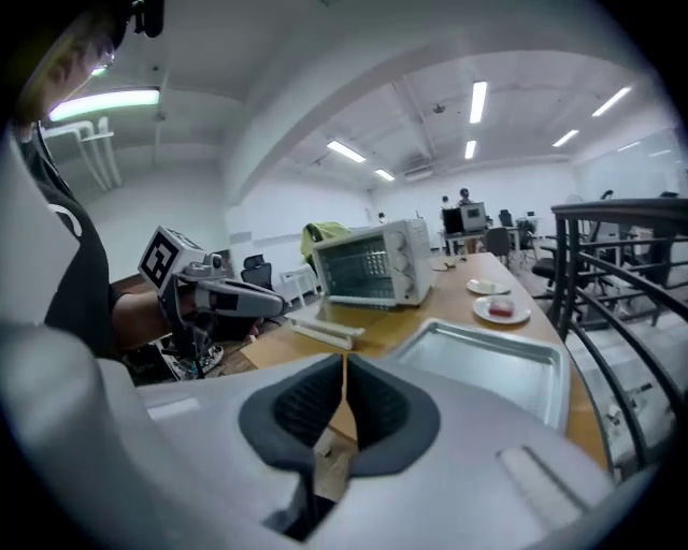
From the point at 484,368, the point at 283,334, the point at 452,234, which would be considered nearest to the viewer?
the point at 484,368

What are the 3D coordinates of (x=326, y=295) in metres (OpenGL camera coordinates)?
(-0.087, -0.093, -0.740)

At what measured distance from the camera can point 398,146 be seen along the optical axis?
3.619 m

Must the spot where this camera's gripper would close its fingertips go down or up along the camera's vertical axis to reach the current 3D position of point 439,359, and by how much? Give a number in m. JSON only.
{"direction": "down", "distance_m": 0.113}

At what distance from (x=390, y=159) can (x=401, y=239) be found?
208.88 inches

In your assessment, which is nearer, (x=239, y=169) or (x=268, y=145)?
(x=268, y=145)

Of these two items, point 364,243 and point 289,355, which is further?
point 364,243

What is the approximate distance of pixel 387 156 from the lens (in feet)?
13.364

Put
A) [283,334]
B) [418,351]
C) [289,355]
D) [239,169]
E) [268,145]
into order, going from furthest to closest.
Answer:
[239,169] > [268,145] > [283,334] > [289,355] > [418,351]

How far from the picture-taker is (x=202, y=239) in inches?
83.21

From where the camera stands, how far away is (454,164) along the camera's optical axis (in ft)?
13.663

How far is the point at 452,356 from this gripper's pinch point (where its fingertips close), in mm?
295

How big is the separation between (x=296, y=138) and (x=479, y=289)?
1948 mm

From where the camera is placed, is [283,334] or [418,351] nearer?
[418,351]

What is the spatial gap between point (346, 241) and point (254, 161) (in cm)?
197.3

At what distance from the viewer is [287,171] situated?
3355 mm

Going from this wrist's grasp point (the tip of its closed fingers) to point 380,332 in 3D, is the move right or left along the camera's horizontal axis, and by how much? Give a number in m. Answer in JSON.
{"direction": "right", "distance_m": 0.103}

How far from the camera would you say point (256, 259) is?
7.193 ft

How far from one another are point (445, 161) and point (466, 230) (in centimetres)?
373.4

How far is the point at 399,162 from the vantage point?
4.501 m

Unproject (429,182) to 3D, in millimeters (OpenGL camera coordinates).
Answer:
(2944, 3280, -4830)

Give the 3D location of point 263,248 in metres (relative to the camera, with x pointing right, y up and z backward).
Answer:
(-1.602, 0.539, -2.989)

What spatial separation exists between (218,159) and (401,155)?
15.417 ft

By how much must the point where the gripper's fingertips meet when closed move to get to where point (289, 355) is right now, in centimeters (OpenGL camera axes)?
(-14.5, -16.5, -30.2)

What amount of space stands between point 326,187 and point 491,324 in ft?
15.966

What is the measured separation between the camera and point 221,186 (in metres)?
2.296

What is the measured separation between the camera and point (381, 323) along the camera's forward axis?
18.39 inches
